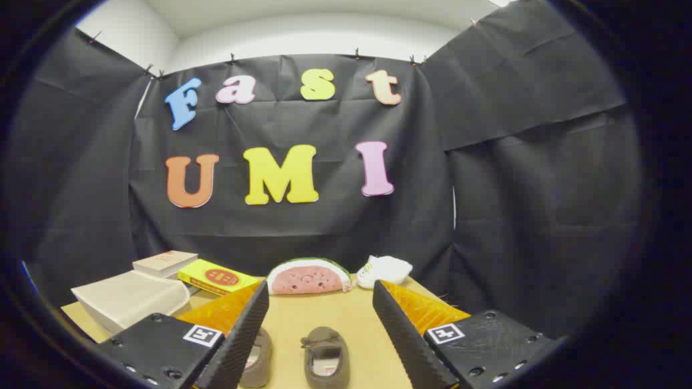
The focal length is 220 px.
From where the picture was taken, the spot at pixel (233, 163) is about 982 millimetres away.
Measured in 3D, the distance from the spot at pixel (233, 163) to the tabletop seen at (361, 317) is 972 millimetres.
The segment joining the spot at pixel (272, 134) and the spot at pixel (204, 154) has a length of 411 millimetres.
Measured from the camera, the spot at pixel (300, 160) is 1024 millimetres away.
